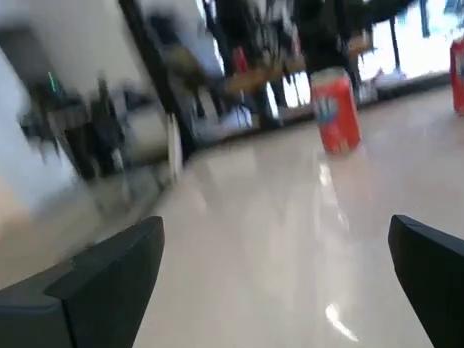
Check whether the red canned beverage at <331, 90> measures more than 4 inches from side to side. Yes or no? No.
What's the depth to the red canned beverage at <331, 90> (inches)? 20
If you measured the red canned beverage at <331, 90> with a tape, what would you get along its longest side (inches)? 6
